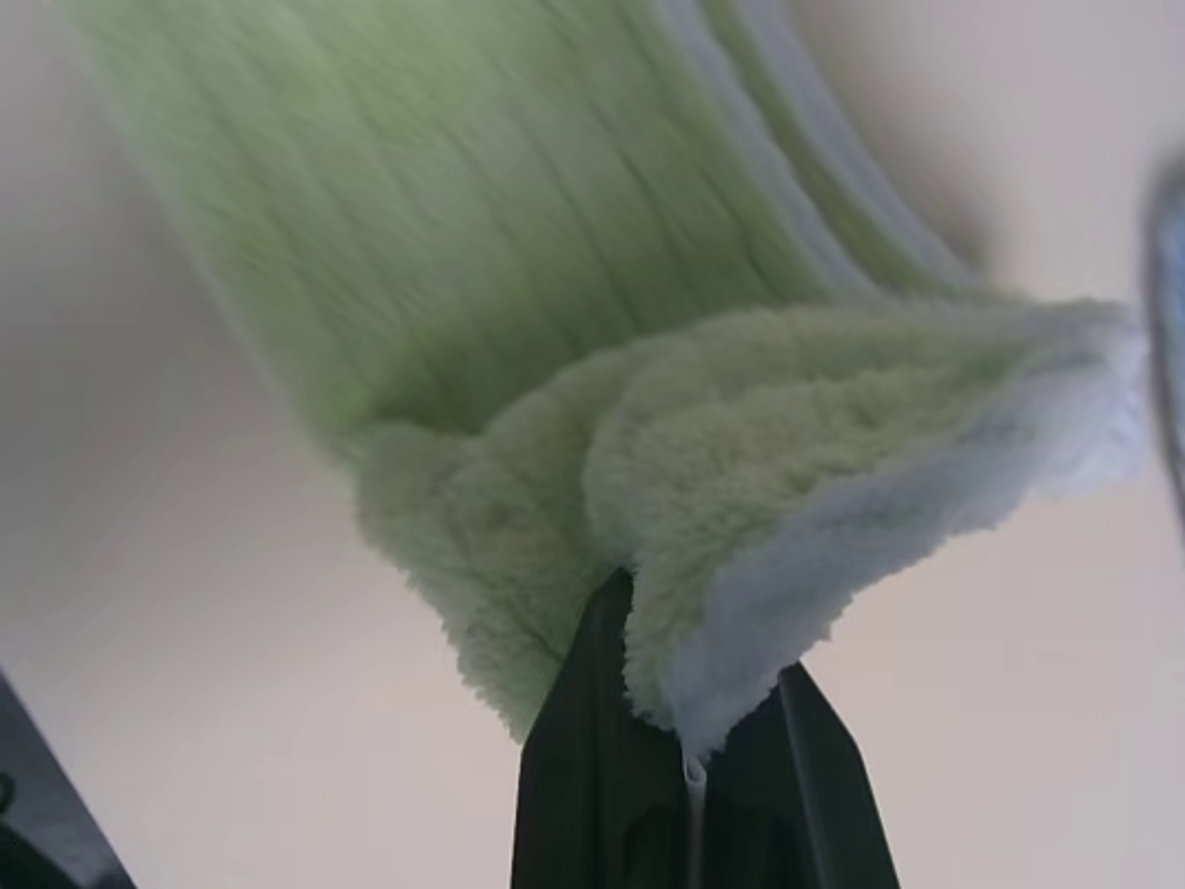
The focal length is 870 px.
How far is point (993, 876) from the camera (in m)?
0.201
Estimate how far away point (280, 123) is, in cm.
17.8
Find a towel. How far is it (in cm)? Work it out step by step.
Position in the image: (576, 271)
Opposite edges: (310, 429), (818, 78)
Size in pixels = sqrt((818 - 310)**2 + (429 - 78)**2) = 617 px
Actual size ~ 12.6 cm
Depth = focal length * actual size / size in pixels = 870 * 12.6 / 617 = 17.8 cm
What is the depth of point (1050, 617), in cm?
18.6
